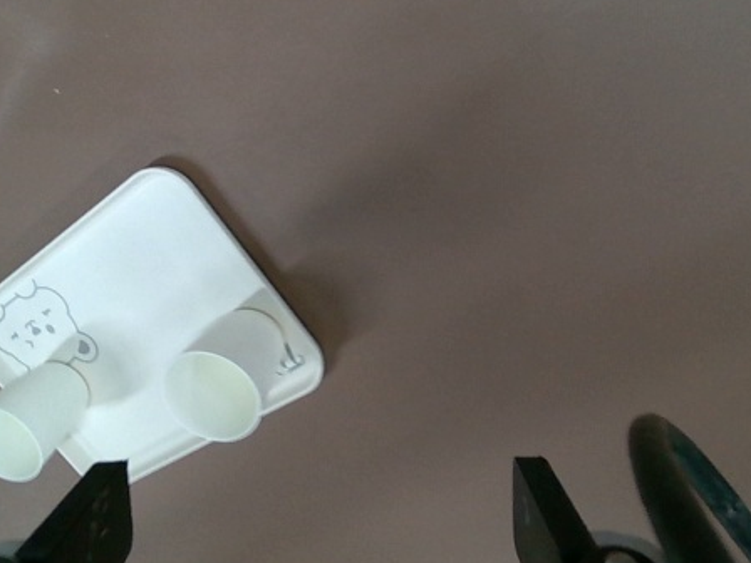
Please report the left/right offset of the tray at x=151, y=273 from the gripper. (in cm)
The sideways correction needed to align the end effector with the tray at x=151, y=273 is 15.9 cm to the left.
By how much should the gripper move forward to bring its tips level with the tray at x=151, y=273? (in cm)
In the pointing direction, the distance still to close between the jaws and the tray at x=151, y=273 is 36.7 cm.
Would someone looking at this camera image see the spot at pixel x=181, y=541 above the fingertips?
No.
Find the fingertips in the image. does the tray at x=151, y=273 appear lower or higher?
In the image, the tray at x=151, y=273 appears higher than the fingertips.
